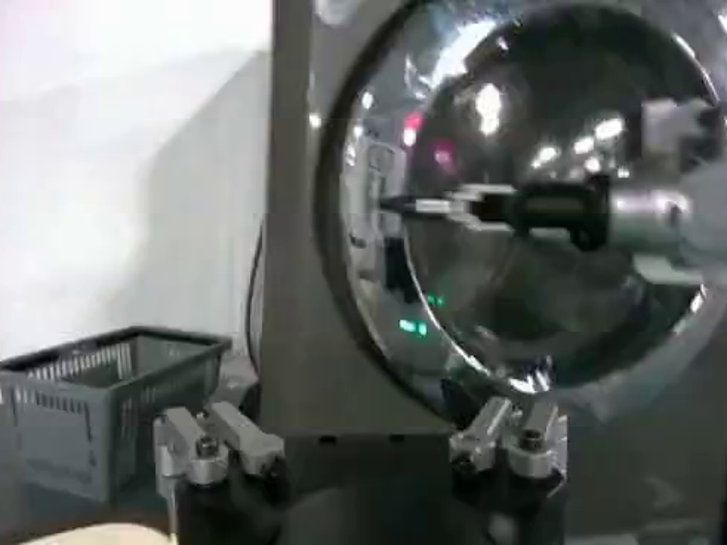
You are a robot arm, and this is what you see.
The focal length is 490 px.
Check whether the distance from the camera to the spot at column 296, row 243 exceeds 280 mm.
yes

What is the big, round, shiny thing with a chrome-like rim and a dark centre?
A washer or dryer door

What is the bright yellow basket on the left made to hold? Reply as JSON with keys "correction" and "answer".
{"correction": "The basket on the left is grey, not bright yellow.", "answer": "It looks empty, so what it is meant to hold can't be told from the photo."}

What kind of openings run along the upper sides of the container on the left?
Rows of narrow vertical slots

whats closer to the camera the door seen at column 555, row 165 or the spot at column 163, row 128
door seen at column 555, row 165

